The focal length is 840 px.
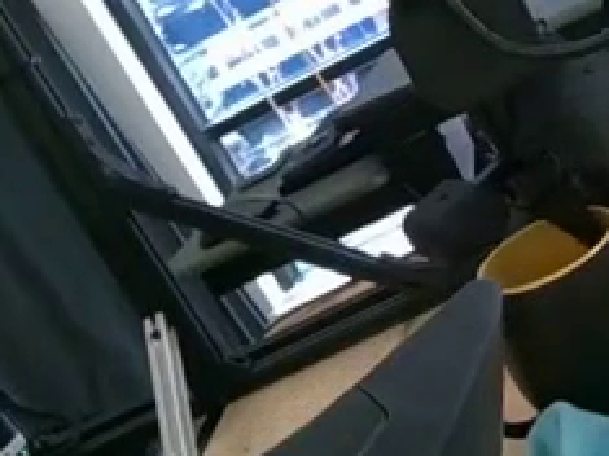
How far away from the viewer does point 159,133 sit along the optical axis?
12.423 feet

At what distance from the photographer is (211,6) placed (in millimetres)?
3650

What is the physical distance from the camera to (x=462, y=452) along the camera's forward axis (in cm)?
6.8

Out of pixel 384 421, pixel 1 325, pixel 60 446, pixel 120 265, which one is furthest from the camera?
pixel 1 325

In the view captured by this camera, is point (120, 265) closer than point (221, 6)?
Yes

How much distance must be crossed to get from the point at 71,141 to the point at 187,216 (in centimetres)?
11.3

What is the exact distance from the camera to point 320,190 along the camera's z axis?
46.99 inches

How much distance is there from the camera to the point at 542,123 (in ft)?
1.400

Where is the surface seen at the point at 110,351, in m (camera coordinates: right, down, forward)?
(-0.689, 0.452, 3.439)

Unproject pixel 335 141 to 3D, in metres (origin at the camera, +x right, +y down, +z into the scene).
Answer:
(0.048, -0.124, 1.222)

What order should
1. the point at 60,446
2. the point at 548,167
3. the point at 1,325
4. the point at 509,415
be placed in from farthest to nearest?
the point at 1,325 > the point at 60,446 > the point at 509,415 > the point at 548,167

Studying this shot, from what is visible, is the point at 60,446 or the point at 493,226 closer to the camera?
the point at 493,226

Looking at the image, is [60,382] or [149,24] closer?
[60,382]

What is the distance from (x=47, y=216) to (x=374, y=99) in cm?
251.4

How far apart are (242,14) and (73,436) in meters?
2.914

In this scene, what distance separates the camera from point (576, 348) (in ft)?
1.392

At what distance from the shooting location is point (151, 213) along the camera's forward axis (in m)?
0.792

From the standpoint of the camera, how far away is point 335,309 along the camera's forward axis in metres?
0.855

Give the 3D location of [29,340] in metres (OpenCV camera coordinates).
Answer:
(-0.929, 0.389, 3.316)

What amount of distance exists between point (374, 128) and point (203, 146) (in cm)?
275.4

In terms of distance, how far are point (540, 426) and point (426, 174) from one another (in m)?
0.716

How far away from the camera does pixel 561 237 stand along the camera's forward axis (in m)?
0.449

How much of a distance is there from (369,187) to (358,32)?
2.537 meters
